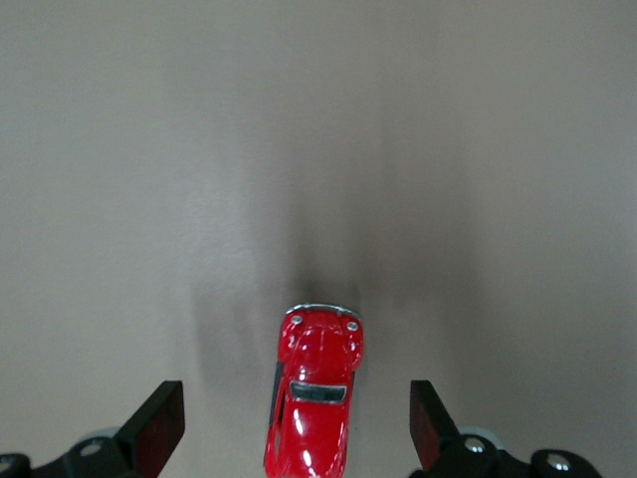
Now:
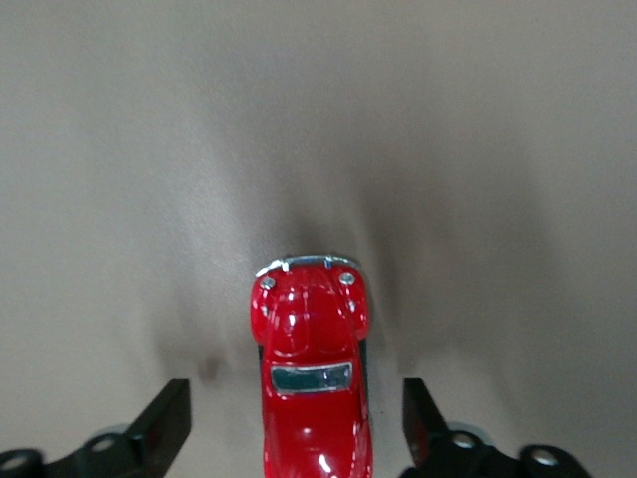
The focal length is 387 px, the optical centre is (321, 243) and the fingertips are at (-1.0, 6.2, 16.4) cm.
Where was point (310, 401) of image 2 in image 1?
[314, 409]
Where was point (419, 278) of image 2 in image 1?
[395, 327]
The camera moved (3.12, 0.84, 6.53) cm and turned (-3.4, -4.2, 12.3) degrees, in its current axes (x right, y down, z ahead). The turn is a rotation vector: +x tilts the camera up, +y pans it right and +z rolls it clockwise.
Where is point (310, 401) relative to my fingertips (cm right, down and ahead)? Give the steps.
Match in image 1: (314, 409)
Lens distortion: small
Without the rotation = (314, 409) rotated by (3.4, 4.2, -12.3) degrees = (374, 378)
Shift in x = 374 - 310 = 64 px
Pixels from centre = 374 - 321 = 53 px
Depth = (focal length × move right - pixels from centre × move ahead) / shift = (387 × 3.12 - 53 × 6.53) / 64 = (1207.44 - 346.09) / 64 = 861.35 / 64 = 13.5 cm
Right of the camera = (x - centre x) × depth / focal length = (310 - 321) × 13.5 / 387 = -0.4 cm
Down from the camera = (y - centre y) × depth / focal length = (401 - 243) × 13.5 / 387 = 5.5 cm
Offset = (right, down, depth) - fingertips = (-0.4, 5.5, 13.5) - (-1.0, 6.2, 16.4) = (0.6, -0.7, -2.9) cm
Is that point where the fingertips would close? maybe
